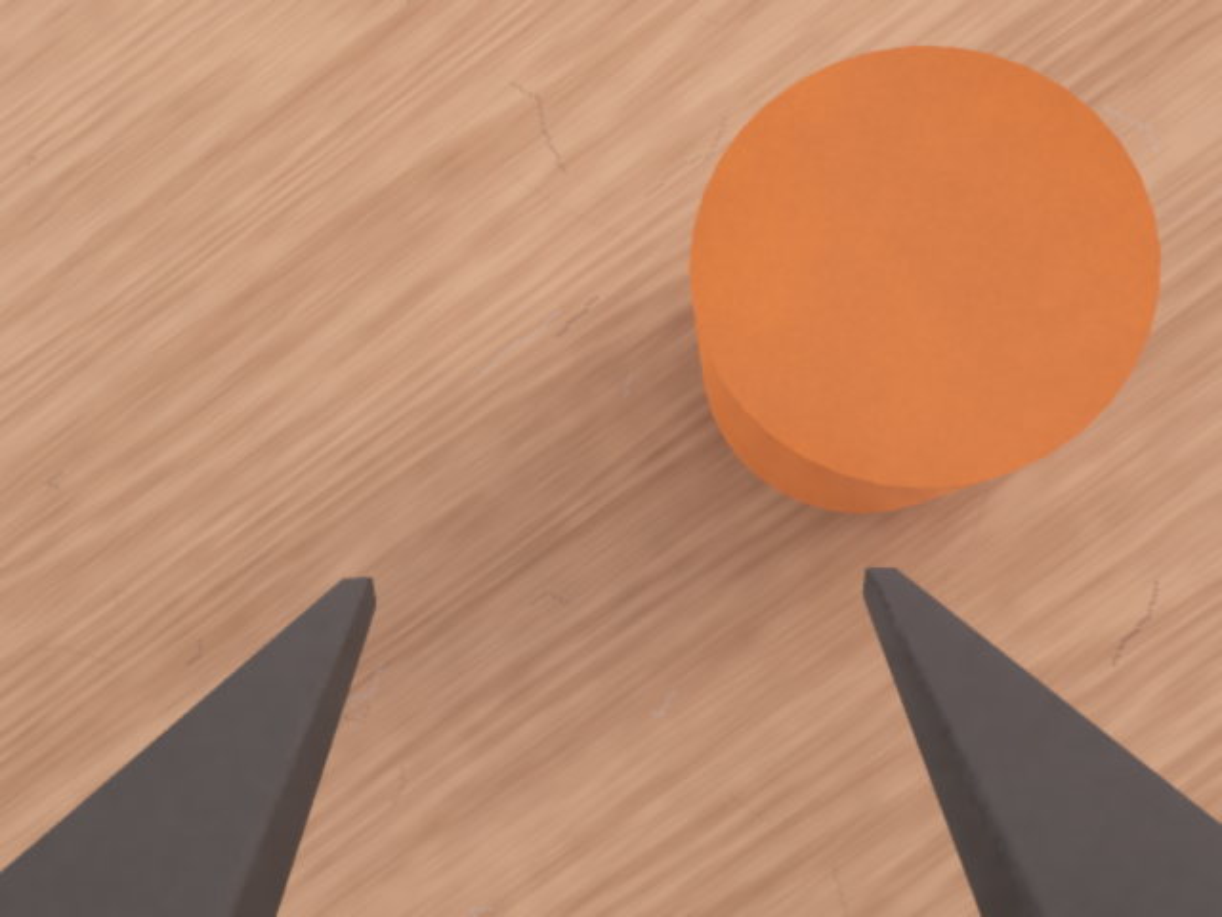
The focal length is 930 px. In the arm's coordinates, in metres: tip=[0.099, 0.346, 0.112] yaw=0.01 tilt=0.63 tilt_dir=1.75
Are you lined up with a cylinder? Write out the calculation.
Cylinder: pixel (917, 277)
Going straight down, the gripper lands at: (659, 578)
Gap right in the picture: about 0.031 m
Gap up in the picture: about 0.031 m
Picture right, in the arm's axes = (cos(yaw), sin(yaw)) = (cos(0.01), sin(0.01)) = (1.000, 0.010)
Picture up, in the arm's axes = (-sin(yaw), cos(yaw)) = (-0.010, 1.000)
Move = gap right * picture right + gap up * picture up = 0.031 * (1.000, 0.010) + 0.031 * (-0.010, 1.000) = (0.031, 0.031) m
Goal = tip + move = (0.099, 0.346) + (0.031, 0.031) = (0.130, 0.377) m
Distance to move = sqrt(0.031^2 + 0.031^2) = 0.044 m
Lined up (within 0.02 m)? 0.044 >= 0.02, so no
